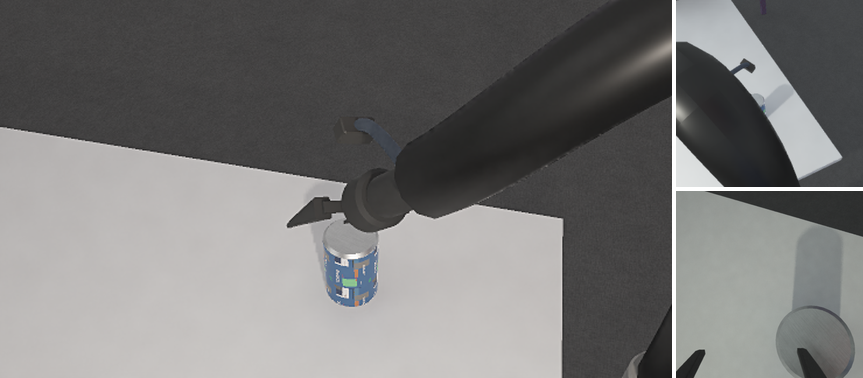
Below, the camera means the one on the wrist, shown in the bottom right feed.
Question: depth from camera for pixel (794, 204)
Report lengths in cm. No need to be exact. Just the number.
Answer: 146

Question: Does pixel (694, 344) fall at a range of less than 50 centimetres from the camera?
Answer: Yes

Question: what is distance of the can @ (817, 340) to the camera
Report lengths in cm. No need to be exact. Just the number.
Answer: 15

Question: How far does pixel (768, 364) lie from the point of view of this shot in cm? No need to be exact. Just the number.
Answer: 25

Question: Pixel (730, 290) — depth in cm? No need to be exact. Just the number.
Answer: 32

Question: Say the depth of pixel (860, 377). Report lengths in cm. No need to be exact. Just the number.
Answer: 22

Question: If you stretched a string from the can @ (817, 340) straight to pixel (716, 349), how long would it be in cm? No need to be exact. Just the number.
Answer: 21

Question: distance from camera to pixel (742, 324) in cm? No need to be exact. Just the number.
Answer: 29

